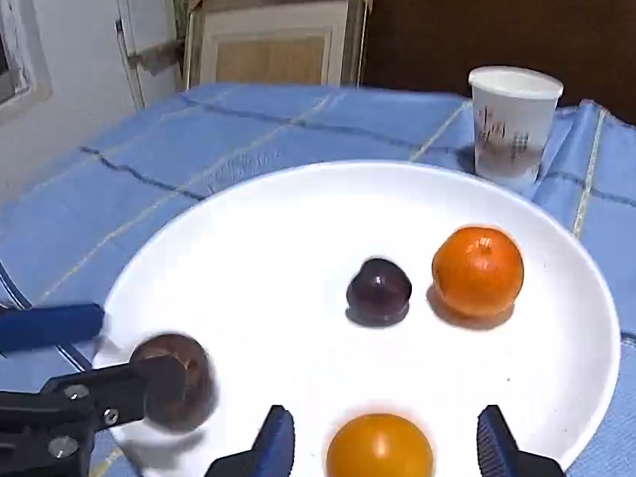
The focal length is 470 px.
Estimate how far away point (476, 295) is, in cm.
22.2
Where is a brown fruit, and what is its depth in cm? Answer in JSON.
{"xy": [196, 377], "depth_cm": 17.7}
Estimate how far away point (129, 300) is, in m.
0.220
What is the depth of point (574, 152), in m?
0.396
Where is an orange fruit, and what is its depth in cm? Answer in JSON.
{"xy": [380, 469], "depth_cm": 14.1}
